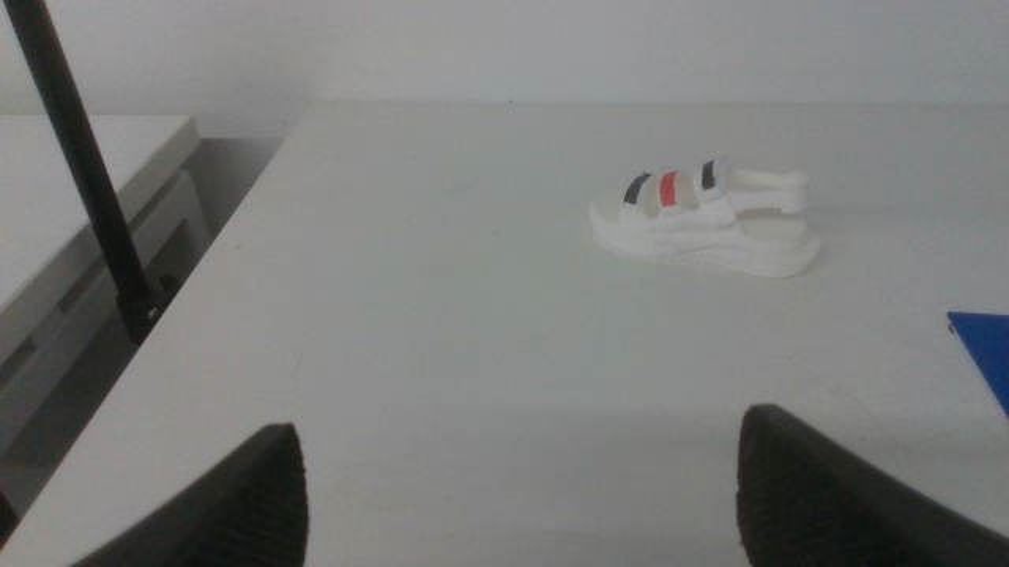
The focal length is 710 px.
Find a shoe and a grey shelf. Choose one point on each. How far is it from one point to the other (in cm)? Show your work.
Shoe: pixel (705, 221), depth ≈ 41.4 cm
Grey shelf: pixel (79, 237), depth ≈ 44.0 cm
Difference across the image ≈ 37.7 cm
Depth difference = 44.0 - 41.4 = 2.6 cm
Straight-line distance = √(difference across the image² + depth difference²) = √(37.7² + 2.6²) = 37.8 cm
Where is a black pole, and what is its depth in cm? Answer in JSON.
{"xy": [87, 174], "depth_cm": 41.4}
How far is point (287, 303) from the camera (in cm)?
39.7
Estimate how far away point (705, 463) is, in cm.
29.7
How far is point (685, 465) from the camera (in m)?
0.30
